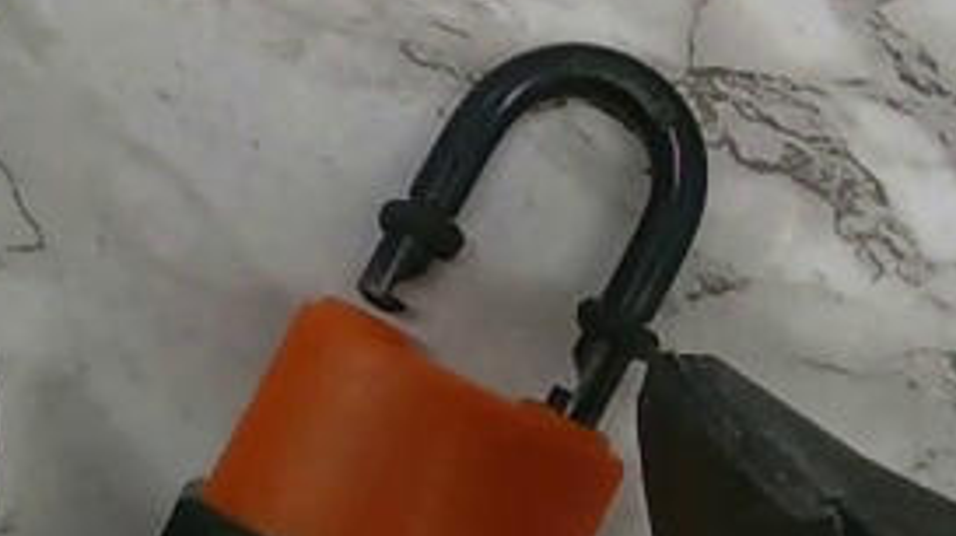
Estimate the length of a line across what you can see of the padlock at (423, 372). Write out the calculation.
Physical size ≈ 4.1 cm
Opposite edges: (301, 311), (620, 471)
Size in pixels = sqrt((620 - 301)^2 + (471 - 311)^2) = 357 px
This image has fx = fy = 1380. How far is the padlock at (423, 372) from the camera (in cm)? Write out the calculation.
Distance from the camera = focal length * physical size / size in pixels = 1380 * 4.1 / 357 = 15.8 cm
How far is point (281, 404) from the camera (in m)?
0.152
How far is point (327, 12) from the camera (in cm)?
16.9
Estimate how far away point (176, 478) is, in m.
0.171
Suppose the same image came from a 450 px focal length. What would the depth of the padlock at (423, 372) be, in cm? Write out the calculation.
Distance from the camera = focal length * physical size / size in pixels = 450 * 4.1 / 357 = 5.2 cm
